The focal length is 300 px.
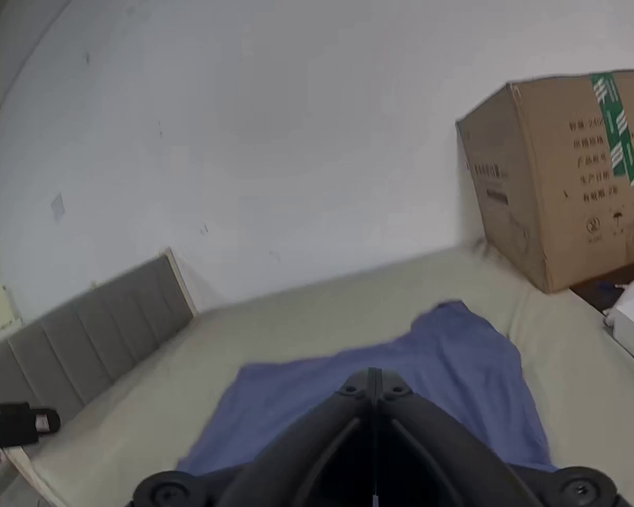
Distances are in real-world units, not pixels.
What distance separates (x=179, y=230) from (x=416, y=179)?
3.909ft

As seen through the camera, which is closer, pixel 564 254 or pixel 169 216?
pixel 564 254

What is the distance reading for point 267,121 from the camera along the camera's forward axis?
3.993ft

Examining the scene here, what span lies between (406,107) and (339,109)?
276mm

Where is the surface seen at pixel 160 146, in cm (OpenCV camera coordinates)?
(-84.2, -54.4, 138.4)

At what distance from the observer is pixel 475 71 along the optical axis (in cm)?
93.7

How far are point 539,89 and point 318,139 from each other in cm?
88.5

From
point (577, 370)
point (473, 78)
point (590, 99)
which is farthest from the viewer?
point (473, 78)

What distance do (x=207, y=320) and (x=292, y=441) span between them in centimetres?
141.5

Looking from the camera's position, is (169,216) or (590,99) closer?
(590,99)

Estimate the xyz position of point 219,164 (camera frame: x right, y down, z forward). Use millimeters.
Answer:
(-466, -409, 1327)

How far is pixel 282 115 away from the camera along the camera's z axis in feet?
3.921

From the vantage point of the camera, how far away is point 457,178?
1086 mm

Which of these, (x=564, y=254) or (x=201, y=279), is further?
(x=201, y=279)

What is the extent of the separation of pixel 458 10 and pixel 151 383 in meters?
1.827

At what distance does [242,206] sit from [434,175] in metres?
0.858

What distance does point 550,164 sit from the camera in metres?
0.476

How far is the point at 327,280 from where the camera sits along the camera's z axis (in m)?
1.304

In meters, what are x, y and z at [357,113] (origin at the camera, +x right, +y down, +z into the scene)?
(0.150, -0.568, 1.117)

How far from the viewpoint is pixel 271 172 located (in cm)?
127.7

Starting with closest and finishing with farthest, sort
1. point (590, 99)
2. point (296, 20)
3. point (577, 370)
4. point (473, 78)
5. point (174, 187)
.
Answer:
1. point (577, 370)
2. point (590, 99)
3. point (473, 78)
4. point (296, 20)
5. point (174, 187)

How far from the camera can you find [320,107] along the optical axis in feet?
3.759

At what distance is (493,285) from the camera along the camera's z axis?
70.3 cm
